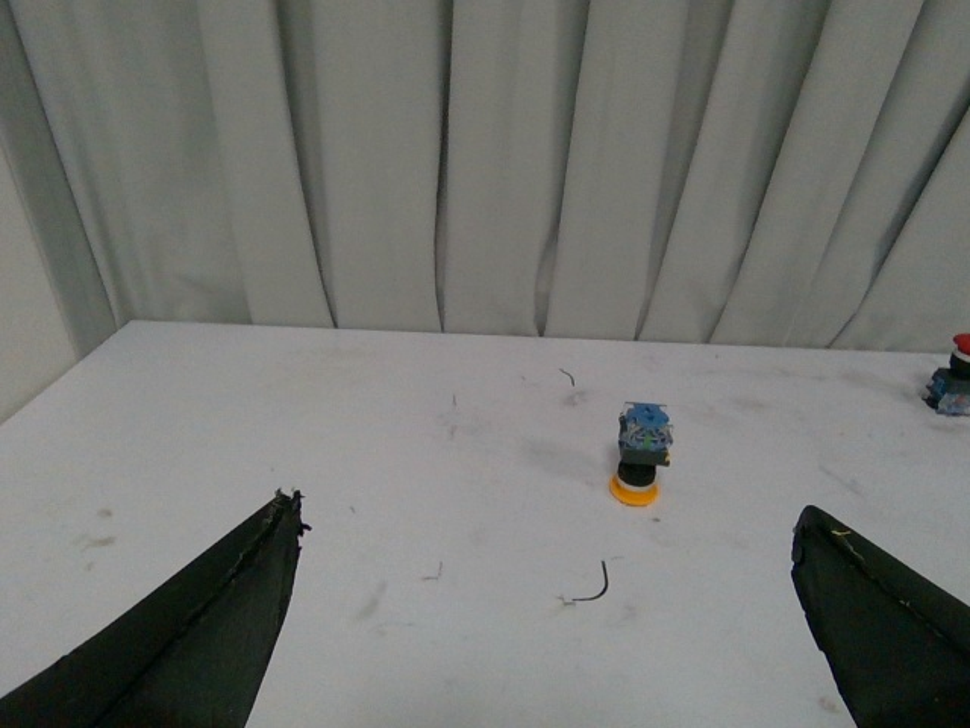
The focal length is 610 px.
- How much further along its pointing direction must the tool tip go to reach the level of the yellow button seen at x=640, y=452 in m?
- 0.282m
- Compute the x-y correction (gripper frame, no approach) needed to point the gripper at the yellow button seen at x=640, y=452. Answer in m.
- Right: 0.107m / down: 0.206m
